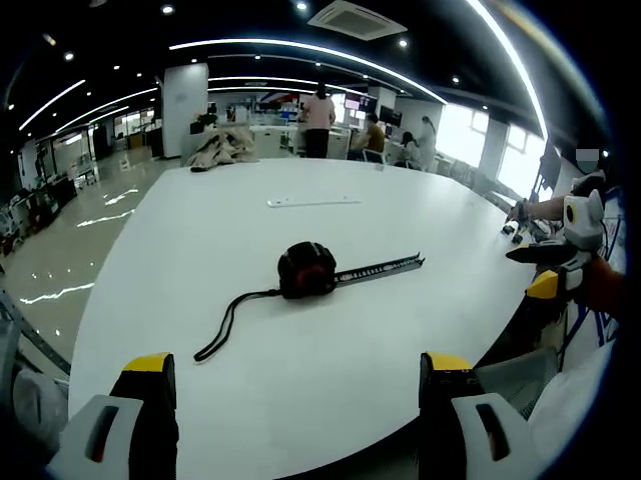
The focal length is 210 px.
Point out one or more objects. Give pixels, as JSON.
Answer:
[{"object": "air vent", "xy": [345, 19]}]

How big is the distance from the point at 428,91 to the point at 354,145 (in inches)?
135.87

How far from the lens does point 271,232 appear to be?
0.483m

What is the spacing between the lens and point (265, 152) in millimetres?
2879

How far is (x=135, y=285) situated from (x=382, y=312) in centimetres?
45.2

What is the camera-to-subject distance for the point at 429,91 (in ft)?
11.654

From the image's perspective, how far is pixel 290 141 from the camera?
10.061 ft

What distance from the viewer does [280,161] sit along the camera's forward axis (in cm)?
103.3

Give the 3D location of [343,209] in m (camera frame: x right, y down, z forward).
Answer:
(0.109, -0.133, 0.621)

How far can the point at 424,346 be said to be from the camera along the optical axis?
0.276 m

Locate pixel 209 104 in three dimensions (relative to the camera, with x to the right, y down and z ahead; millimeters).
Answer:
(-2804, -4339, 4557)

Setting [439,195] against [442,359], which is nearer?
[442,359]

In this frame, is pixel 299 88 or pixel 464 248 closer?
pixel 464 248

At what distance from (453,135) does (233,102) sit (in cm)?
628.1

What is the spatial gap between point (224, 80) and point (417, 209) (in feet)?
22.415

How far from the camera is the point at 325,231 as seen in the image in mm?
509

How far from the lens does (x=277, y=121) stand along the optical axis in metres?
4.504

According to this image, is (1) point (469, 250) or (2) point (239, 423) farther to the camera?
(1) point (469, 250)
